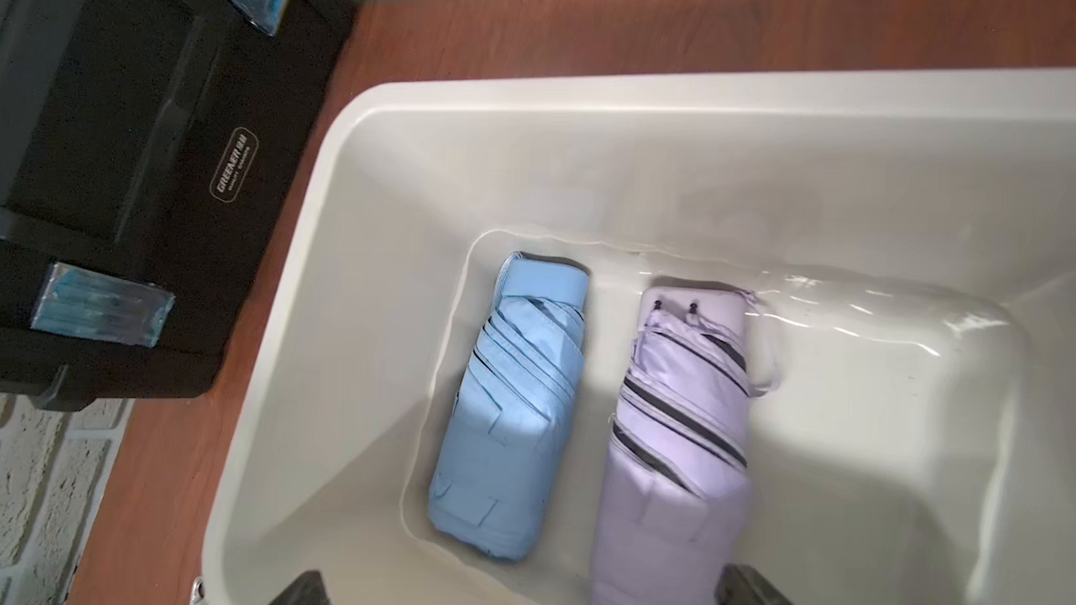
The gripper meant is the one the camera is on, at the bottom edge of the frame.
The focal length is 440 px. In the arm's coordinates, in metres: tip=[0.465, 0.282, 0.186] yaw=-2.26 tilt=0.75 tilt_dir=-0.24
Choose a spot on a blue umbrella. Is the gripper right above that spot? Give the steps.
Blue umbrella: pixel (513, 422)
Where the gripper would land: (632, 511)
Gap right in the image ≈ -0.064 m
Gap up in the image ≈ 0.040 m
Image right, in the arm's axes = (cos(yaw), sin(yaw)) = (cos(-2.26), sin(-2.26)) = (-0.636, -0.772)
Image up, in the arm's axes = (-sin(yaw), cos(yaw)) = (0.772, -0.636)
Move = gap right * image right + gap up * image up = -0.064 * (-0.636, -0.772) + 0.040 * (0.772, -0.636) = (0.072, 0.024) m
Goal = tip + move = (0.465, 0.282) + (0.072, 0.024) = (0.537, 0.306) m
Length of the move = sqrt(0.072^2 + 0.024^2) = 0.076 m
Lined up (within 0.02 m)? 0.076 >= 0.02, so no
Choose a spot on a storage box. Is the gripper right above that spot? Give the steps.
Storage box: pixel (601, 86)
Where the gripper would land: (632, 511)
Gap right in the image ≈ 0.012 m, ignoring height (the point only appears left of the landing spot because of the viewpoint)
Gap up in the image ≈ 0.138 m
Image right, in the arm's axes = (cos(yaw), sin(yaw)) = (cos(-2.26), sin(-2.26)) = (-0.636, -0.772)
Image up, in the arm's axes = (-sin(yaw), cos(yaw)) = (0.772, -0.636)
Move = gap right * image right + gap up * image up = 0.012 * (-0.636, -0.772) + 0.138 * (0.772, -0.636) = (0.099, -0.097) m
Goal = tip + move = (0.465, 0.282) + (0.099, -0.097) = (0.564, 0.185) m
Length of the move = sqrt(0.099^2 + (-0.097)^2) = 0.139 m
Lined up (within 0.02 m)? 0.139 >= 0.02, so no
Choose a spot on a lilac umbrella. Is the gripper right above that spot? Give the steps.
Lilac umbrella: pixel (676, 476)
Where the gripper would land: (632, 511)
Gap right in the image ≈ 0.021 m
Gap up in the image ≈ 0.016 m
Image right, in the arm's axes = (cos(yaw), sin(yaw)) = (cos(-2.26), sin(-2.26)) = (-0.636, -0.772)
Image up, in the arm's axes = (-sin(yaw), cos(yaw)) = (0.772, -0.636)
Move = gap right * image right + gap up * image up = 0.021 * (-0.636, -0.772) + 0.016 * (0.772, -0.636) = (-0.001, -0.026) m
Goal = tip + move = (0.465, 0.282) + (-0.001, -0.026) = (0.464, 0.256) m
Length of the move = sqrt((-0.001)^2 + (-0.026)^2) = 0.026 m
Lined up (within 0.02 m)? 0.026 >= 0.02, so no
